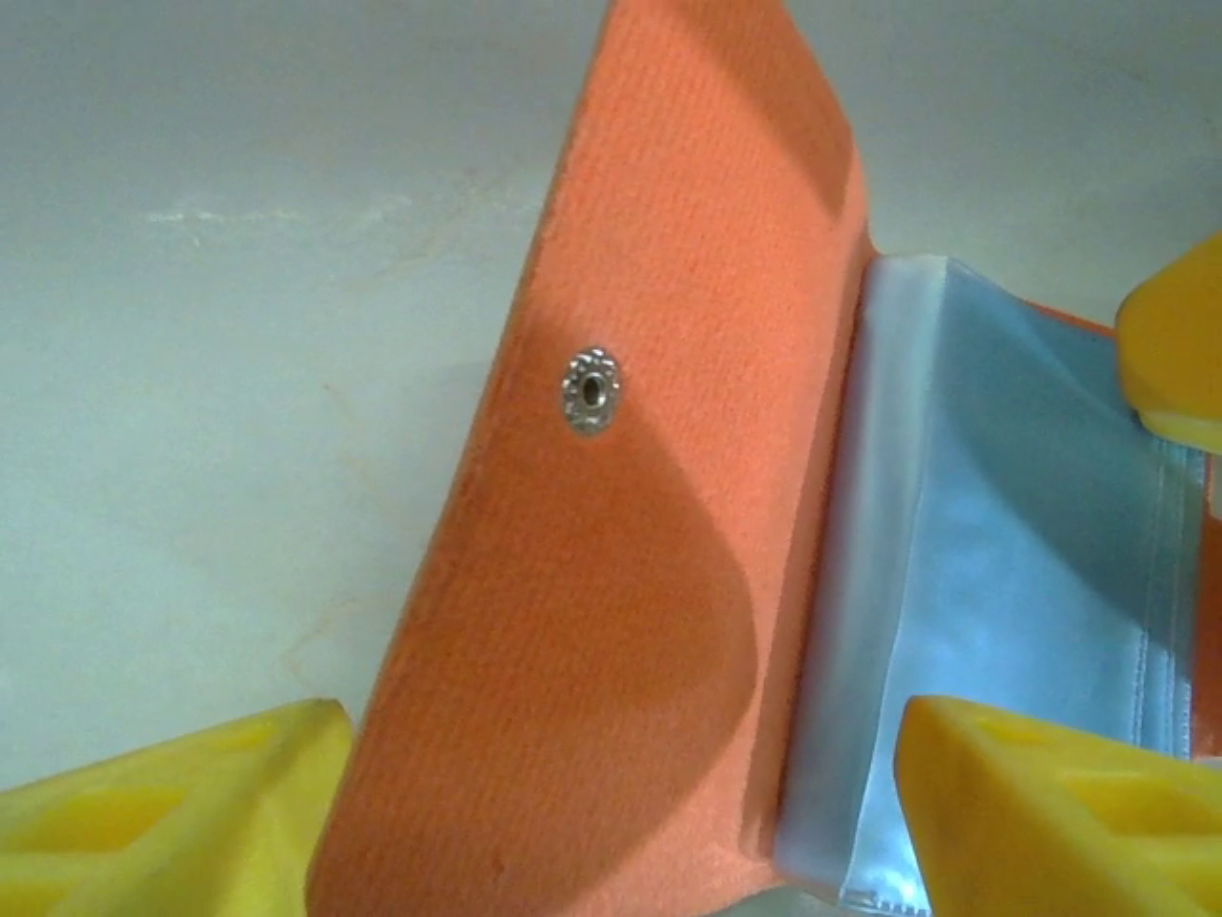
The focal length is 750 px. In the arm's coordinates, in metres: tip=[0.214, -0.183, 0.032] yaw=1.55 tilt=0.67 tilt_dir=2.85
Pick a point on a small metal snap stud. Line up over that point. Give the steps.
Small metal snap stud: at (583, 386)
Going straight down, the gripper lands at: (624, 736)
Gap right in the picture ≈ -0.011 m
Gap up in the picture ≈ 0.035 m
Picture right, in the arm's axes = (cos(yaw), sin(yaw)) = (cos(1.55), sin(1.55)) = (0.021, 1.000)
Picture up, in the arm's axes = (-sin(yaw), cos(yaw)) = (-1.000, 0.021)
Move = gap right · picture right + gap up · picture up = -0.011 · (0.021, 1.000) + 0.035 · (-1.000, 0.021) = (-0.035, -0.010) m
New position = tip + move = (0.214, -0.183) + (-0.035, -0.010) = (0.179, -0.193) m
Length of the move = √((-0.035)² + (-0.010)²) = 0.036 m
Lined up already (within 0.02 m)? 0.036 ≥ 0.02, so no
